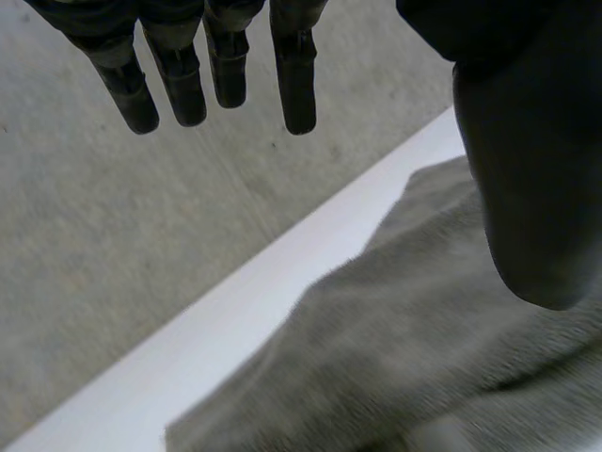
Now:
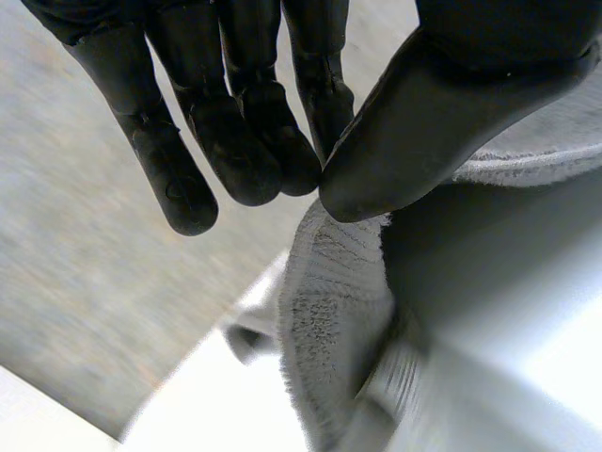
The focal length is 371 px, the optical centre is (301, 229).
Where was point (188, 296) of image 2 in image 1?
[79, 343]
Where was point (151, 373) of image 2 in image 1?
[24, 415]
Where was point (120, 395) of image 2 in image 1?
out of view
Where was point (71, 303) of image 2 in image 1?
out of view
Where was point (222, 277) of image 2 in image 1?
[116, 328]
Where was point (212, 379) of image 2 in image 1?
[79, 430]
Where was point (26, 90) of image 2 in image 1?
out of view
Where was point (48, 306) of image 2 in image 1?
out of view
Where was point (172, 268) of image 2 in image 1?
[68, 316]
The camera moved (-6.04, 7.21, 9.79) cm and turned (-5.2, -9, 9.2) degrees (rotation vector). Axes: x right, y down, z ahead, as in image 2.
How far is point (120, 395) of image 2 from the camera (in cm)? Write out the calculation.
Same point in image 1: out of view, so can't triangulate
Depth ≈ 51.3 cm
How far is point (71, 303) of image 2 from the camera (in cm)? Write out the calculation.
Same point in image 1: out of view, so can't triangulate
Depth ≈ 48.5 cm
